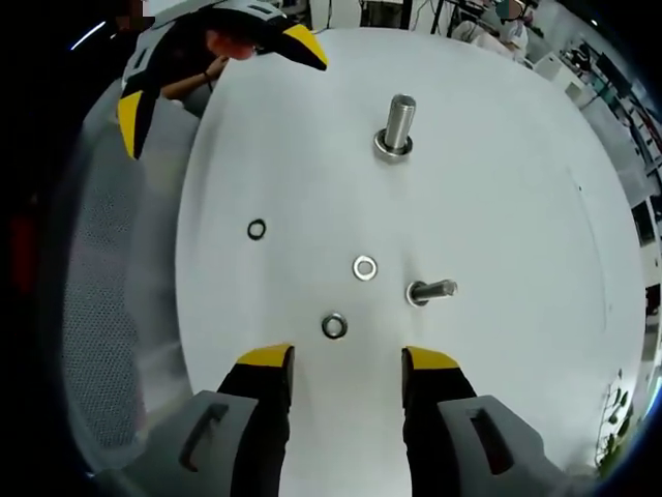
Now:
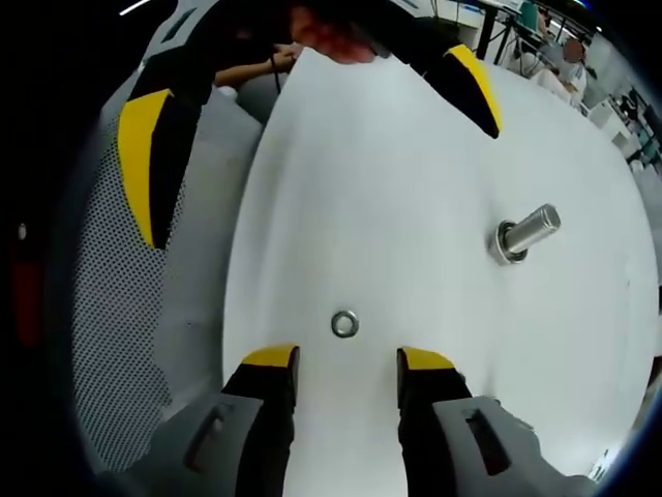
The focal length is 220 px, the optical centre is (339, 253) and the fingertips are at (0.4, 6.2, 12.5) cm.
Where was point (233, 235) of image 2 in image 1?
[179, 208]
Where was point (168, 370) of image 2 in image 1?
[136, 320]
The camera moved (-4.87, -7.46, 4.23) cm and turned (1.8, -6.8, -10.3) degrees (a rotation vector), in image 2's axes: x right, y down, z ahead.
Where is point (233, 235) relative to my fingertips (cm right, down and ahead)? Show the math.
In image 1: (179, 208)
Lens distortion: too large to triangulate
Depth by eye ≈ 19.3 cm
Right of the camera ≈ -10.1 cm
Down from the camera ≈ -1.7 cm
From the fingertips = (right, down, depth) - fingertips = (-10.1, -1.7, 19.3) - (0.4, 6.2, 12.5) = (-10.5, -7.9, 6.8) cm
Between the fingers? no
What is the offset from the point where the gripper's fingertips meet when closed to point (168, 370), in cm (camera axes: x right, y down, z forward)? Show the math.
In image 1: (136, 320)
Lens distortion: too large to triangulate
Depth by eye ≈ 13.9 cm
Right of the camera ≈ -16.3 cm
Down from the camera ≈ 11.1 cm
From the fingertips = (right, down, depth) - fingertips = (-16.3, 11.1, 13.9) - (0.4, 6.2, 12.5) = (-16.7, 4.9, 1.4) cm
Between the fingers? no
